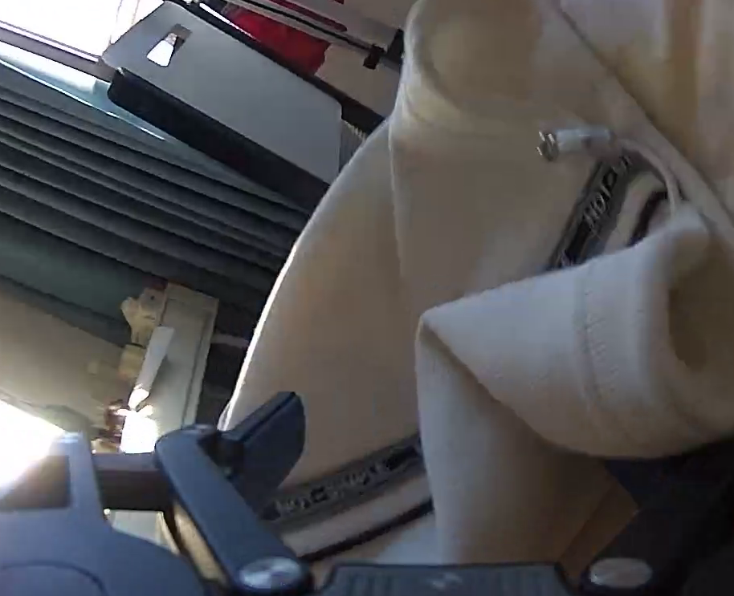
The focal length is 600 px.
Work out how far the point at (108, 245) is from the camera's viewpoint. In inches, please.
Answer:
69.2 inches from the camera.
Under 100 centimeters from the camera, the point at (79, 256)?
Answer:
no
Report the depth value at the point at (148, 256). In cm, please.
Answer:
It's 178.5 centimeters away.
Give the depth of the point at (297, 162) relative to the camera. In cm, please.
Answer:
Approximately 80.7 centimeters.
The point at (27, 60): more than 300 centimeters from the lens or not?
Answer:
no
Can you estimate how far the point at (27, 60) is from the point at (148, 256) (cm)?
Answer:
I'd say 71.4 centimeters.
